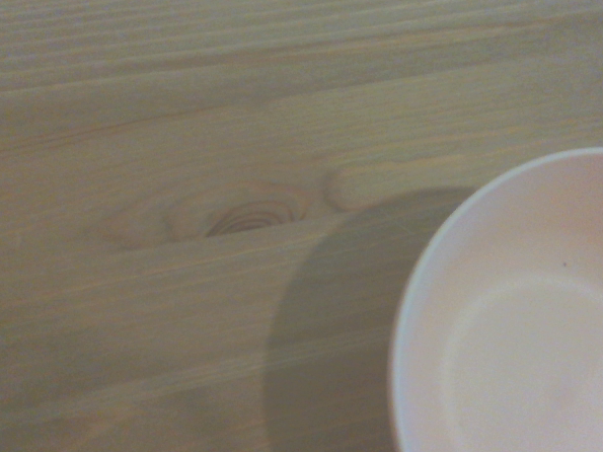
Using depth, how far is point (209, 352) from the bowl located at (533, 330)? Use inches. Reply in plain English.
The direct distance between point (209, 352) and the bowl located at (533, 330) works out to 4.1 inches.
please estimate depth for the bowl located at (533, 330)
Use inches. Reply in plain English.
The camera's distance to the bowl located at (533, 330) comes out to 7.7 inches.
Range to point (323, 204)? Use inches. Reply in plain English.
The distance between the lens and point (323, 204) is 8.1 inches.
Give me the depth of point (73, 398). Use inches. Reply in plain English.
The distance from the camera to point (73, 398) is 7.1 inches.
